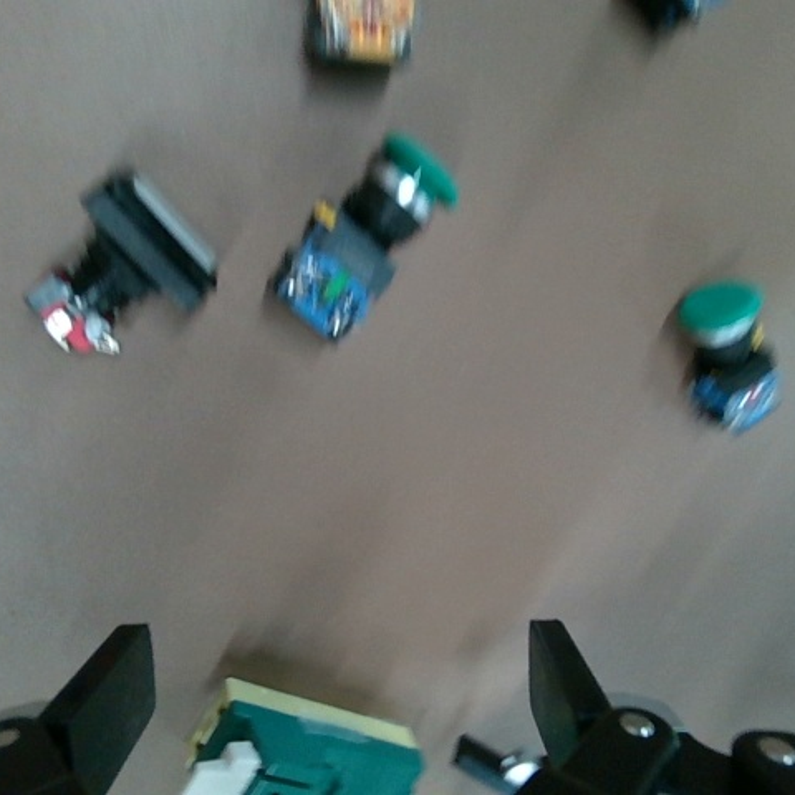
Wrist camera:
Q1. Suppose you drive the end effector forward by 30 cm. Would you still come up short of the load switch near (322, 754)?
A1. no

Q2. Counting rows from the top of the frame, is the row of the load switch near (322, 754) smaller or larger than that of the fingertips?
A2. larger

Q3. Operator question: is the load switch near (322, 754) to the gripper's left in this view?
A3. yes

